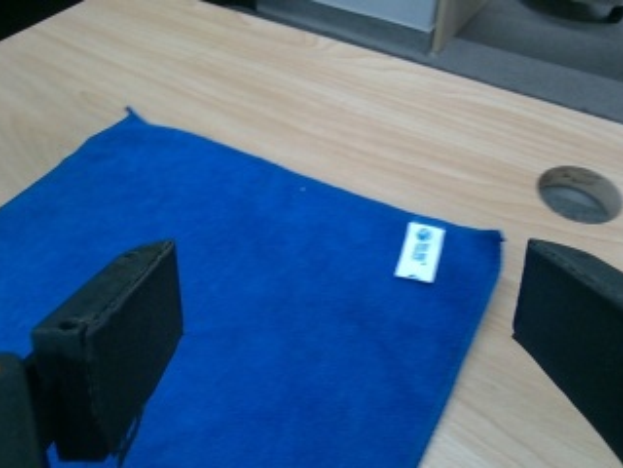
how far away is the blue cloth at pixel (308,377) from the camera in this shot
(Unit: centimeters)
approx. 20 cm

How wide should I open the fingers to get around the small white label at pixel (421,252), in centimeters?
approx. 2 cm

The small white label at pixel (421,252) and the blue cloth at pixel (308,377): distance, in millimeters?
approx. 94 mm

